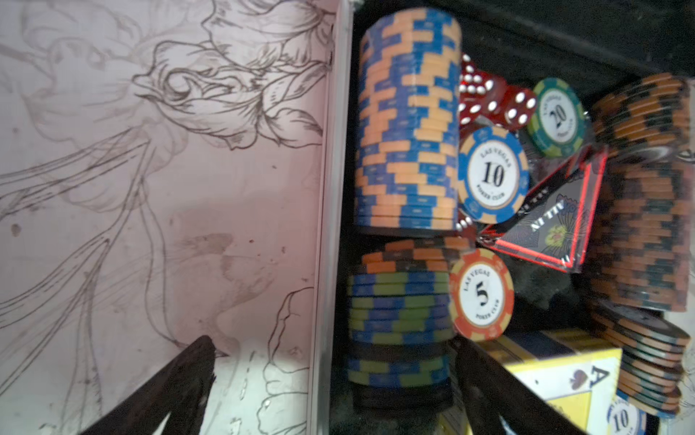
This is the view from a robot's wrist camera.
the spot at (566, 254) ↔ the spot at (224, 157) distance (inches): 7
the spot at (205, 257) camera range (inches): 4
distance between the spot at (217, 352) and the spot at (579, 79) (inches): 9
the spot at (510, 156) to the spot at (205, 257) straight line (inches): 6
